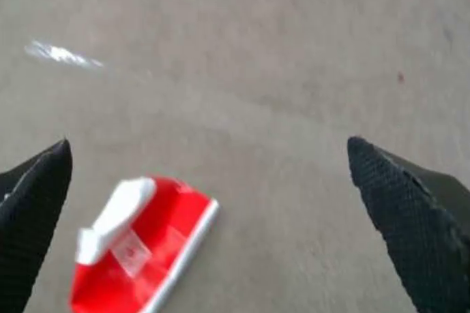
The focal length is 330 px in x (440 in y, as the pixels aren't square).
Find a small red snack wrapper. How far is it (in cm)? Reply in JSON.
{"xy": [147, 235], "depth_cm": 31.6}
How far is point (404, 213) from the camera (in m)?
0.093
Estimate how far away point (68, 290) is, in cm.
31.9
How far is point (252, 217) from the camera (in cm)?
33.4
